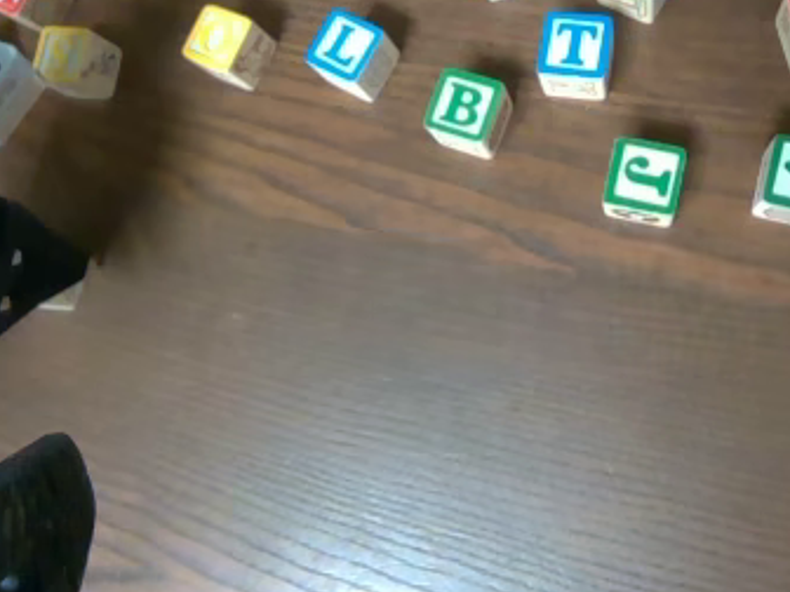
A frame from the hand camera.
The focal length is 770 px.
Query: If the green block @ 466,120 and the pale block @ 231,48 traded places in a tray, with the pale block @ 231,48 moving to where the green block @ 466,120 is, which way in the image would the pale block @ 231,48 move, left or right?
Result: right
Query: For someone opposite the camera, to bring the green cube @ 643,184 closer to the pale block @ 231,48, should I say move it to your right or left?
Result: right
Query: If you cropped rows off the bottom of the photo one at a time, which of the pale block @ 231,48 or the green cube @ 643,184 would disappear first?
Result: the green cube
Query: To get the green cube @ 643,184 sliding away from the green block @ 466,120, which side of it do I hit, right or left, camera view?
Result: left
